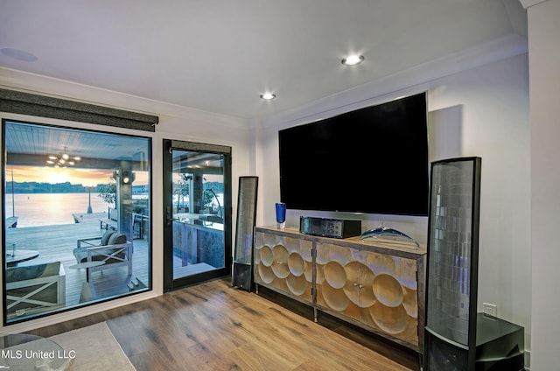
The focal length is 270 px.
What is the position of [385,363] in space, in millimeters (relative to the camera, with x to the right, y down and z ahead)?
(800, 1350, 2074)

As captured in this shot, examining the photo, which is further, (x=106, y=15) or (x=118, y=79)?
(x=118, y=79)

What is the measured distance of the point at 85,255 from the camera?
3.04 metres

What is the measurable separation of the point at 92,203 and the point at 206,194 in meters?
1.38

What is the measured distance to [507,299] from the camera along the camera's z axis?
1993mm

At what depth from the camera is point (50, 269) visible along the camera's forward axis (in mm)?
2807

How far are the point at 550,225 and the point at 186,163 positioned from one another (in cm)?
357

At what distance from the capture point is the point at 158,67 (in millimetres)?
2379

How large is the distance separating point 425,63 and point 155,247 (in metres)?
3.49

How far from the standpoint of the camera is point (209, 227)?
4.01m

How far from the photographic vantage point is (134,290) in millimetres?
3287

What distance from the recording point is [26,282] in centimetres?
266

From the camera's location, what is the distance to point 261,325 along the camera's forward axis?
2637 millimetres

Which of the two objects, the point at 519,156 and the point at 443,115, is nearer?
the point at 519,156

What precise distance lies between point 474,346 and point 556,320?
520mm

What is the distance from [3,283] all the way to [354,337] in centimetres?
323

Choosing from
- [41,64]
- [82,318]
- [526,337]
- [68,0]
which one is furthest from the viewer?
[82,318]

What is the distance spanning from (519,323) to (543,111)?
1.54 m

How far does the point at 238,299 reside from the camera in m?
3.27

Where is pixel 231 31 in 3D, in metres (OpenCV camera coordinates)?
(-0.33, -1.03, 1.84)

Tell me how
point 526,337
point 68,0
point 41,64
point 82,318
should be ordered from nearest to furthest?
point 68,0 → point 526,337 → point 41,64 → point 82,318

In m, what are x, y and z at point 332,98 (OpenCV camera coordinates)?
(0.60, -1.01, 3.17)
